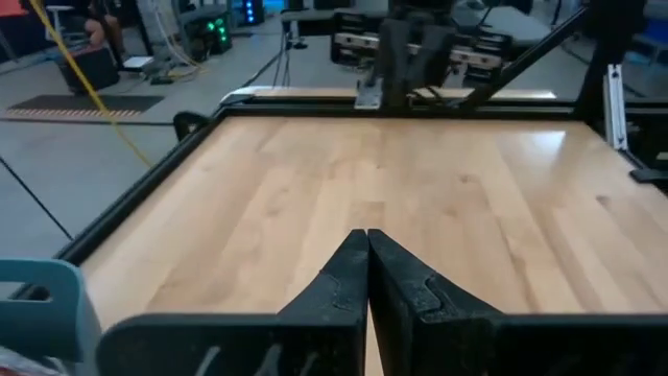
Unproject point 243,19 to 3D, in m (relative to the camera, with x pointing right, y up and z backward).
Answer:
(-1.418, 2.634, -5.140)

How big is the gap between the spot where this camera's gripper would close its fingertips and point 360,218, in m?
0.336

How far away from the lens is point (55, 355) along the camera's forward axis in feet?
0.915

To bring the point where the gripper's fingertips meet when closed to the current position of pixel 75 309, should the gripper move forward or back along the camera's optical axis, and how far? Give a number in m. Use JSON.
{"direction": "forward", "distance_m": 0.134}

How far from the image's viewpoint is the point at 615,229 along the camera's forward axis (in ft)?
1.336

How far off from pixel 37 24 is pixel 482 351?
19.936 feet

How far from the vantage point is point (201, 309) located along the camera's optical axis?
340 millimetres

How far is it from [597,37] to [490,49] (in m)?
0.410

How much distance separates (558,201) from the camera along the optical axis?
18.01 inches

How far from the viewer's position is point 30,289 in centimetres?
34.6

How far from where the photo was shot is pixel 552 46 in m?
0.590

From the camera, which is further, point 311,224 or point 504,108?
point 504,108

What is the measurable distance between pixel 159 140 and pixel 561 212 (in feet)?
9.318

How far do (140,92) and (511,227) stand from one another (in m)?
4.059

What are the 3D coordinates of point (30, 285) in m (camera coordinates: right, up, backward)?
(-0.319, -0.098, -0.350)

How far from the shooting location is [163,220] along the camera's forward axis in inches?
18.06

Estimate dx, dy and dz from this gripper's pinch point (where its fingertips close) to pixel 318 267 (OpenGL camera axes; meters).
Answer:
(-0.030, -0.066, -0.270)

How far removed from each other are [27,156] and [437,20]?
3282 mm

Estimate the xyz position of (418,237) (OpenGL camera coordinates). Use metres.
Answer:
(0.099, -0.056, -0.412)

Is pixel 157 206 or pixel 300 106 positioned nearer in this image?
pixel 157 206

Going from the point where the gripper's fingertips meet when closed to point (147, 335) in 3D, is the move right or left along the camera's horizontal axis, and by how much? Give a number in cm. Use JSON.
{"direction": "left", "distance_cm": 3.0}

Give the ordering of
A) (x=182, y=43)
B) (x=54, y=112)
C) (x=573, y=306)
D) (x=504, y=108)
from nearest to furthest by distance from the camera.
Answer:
1. (x=573, y=306)
2. (x=504, y=108)
3. (x=54, y=112)
4. (x=182, y=43)

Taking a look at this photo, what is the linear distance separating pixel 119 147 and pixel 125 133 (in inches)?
9.52

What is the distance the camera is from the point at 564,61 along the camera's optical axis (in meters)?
3.682

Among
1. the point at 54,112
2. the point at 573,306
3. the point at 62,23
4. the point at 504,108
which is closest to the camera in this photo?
the point at 573,306

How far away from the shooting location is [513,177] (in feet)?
1.671

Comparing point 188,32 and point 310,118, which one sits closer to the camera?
point 310,118
